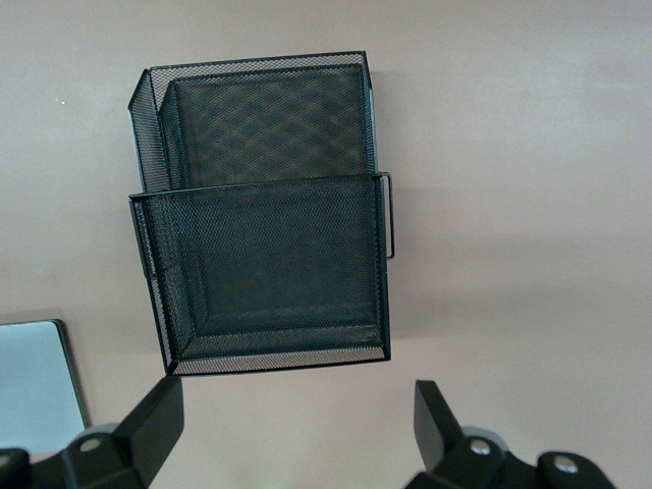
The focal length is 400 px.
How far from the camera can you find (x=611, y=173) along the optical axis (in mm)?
533

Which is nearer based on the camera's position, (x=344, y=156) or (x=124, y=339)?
(x=344, y=156)

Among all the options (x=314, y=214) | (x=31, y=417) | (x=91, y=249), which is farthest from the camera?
(x=31, y=417)

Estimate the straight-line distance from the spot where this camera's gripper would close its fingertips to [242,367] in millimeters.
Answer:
291

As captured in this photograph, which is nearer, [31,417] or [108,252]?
[108,252]

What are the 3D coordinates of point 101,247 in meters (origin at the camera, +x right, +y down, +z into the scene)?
(-0.317, 0.001, 0.547)

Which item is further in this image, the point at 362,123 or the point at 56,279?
the point at 56,279

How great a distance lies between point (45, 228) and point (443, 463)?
0.614 meters

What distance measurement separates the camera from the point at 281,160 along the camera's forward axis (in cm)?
52.3

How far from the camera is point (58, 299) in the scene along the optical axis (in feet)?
1.848

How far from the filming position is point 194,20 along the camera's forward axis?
1.597 ft

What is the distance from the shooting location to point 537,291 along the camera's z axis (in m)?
0.569

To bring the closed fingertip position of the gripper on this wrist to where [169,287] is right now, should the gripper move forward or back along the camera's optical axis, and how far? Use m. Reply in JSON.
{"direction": "forward", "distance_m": 0.278}

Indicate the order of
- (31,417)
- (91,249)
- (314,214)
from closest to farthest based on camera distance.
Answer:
1. (314,214)
2. (91,249)
3. (31,417)

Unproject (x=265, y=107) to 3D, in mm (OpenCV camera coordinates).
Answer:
(-81, -179, 508)

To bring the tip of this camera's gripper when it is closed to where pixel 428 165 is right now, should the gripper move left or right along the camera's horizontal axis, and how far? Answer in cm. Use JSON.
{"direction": "right", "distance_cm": 14.5}

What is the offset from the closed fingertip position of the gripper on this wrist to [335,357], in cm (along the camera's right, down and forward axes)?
(1.9, 6.3, 27.3)

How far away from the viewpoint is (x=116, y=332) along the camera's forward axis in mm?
576

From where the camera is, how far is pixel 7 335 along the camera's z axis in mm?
570

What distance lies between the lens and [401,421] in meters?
0.613

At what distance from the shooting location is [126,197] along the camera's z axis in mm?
533

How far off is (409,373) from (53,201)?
0.561m

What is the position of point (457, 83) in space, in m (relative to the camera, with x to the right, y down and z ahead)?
(0.167, -0.211, 0.506)

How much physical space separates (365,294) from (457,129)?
25.2cm

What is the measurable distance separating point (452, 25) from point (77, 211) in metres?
0.552

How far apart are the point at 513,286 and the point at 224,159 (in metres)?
0.443

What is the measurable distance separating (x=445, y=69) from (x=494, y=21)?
0.082 meters
